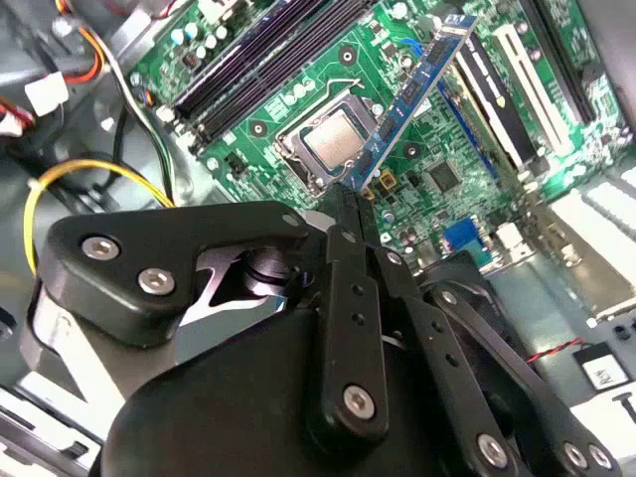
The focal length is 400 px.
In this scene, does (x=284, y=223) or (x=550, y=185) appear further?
(x=550, y=185)

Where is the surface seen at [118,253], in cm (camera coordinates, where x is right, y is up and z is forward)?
(-3.8, -0.4, 7.6)

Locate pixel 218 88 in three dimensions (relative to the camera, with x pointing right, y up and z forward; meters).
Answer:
(-0.066, 0.097, 0.261)

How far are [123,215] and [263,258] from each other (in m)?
0.04

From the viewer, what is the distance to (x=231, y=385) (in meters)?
0.07

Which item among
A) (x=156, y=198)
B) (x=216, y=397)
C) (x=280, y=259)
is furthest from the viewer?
(x=156, y=198)

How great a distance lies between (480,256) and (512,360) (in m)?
0.22

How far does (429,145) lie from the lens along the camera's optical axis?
0.27m

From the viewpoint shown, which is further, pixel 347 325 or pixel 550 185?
pixel 550 185

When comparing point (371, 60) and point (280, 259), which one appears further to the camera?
point (371, 60)

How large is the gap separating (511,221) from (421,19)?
15.6 centimetres

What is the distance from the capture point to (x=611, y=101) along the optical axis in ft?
0.79

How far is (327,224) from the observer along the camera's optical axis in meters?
0.14

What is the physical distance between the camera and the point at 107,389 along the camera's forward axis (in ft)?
0.22

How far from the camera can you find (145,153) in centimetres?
29.4

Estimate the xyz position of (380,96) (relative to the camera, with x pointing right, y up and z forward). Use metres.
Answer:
(0.041, 0.090, 0.255)

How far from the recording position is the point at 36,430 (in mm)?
483

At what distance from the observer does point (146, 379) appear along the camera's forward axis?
0.228 feet

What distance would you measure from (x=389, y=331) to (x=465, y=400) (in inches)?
1.17

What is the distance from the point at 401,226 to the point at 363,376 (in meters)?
0.24

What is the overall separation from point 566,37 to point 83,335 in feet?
0.93

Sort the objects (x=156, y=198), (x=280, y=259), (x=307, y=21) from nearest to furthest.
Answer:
(x=280, y=259) < (x=307, y=21) < (x=156, y=198)

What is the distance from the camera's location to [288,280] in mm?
116
